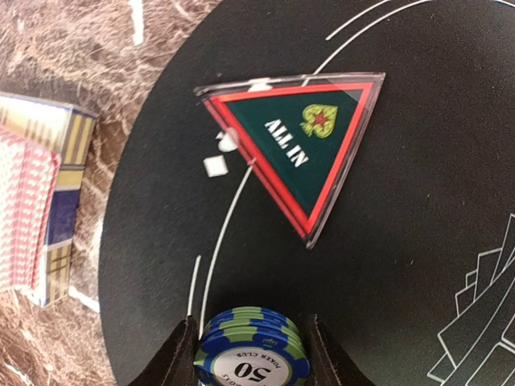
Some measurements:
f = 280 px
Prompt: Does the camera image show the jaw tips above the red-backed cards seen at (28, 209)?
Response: No

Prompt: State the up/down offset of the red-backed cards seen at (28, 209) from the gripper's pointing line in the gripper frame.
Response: 4.7 cm up

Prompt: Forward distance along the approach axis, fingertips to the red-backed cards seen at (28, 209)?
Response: 0.7 cm

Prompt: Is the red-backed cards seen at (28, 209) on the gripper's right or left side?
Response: Left

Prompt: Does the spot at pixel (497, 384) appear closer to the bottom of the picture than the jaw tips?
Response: Yes

